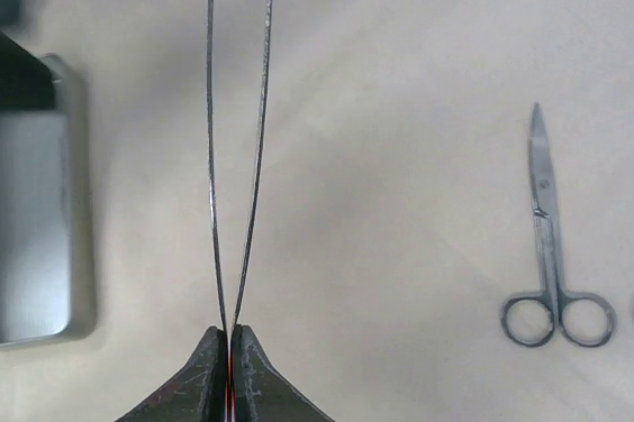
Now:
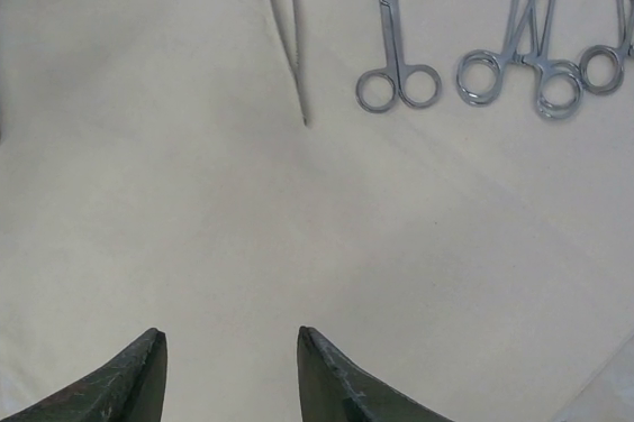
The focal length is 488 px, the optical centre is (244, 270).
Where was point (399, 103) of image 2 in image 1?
[558, 338]
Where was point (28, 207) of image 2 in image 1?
[117, 404]
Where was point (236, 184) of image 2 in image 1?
[347, 413]
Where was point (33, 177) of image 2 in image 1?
[125, 372]
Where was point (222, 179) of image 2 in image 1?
[331, 404]
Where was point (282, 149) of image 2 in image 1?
[405, 378]
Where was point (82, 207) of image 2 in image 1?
hidden
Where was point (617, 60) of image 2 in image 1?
out of view
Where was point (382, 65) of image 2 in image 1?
[536, 288]
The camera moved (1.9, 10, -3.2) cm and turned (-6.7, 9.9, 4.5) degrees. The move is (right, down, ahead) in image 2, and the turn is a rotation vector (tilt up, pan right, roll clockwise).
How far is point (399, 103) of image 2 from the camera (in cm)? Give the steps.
In image 1: (558, 338)
Lens distortion: small
Without the rotation = (558, 338) rotated by (6.7, -9.9, -4.5) degrees = (450, 258)
Parallax in y = 258 − 103 = 155 px
Pixels from centre = 258 − 270 = -12 px
Depth = (focal length × move down − pixels from centre × move ahead) / parallax = (488 × 10 − (-12) × (-3.2)) / 155 = (4880 − 38.4) / 155 = 4841.6 / 155 = 31.2 cm
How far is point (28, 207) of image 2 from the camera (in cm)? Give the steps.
In image 1: (117, 404)
Lens distortion: small
Without the rotation = (117, 404) rotated by (6.7, -9.9, -4.5) degrees = (36, 363)
Parallax in y = 363 − 207 = 156 px
Pixels from centre = 363 − 270 = 93 px
Depth = (focal length × move down − pixels from centre × move ahead) / parallax = (488 × 10 − 93 × (-3.2)) / 156 = (4880 − (-297.6)) / 156 = 5177.6 / 156 = 33.2 cm
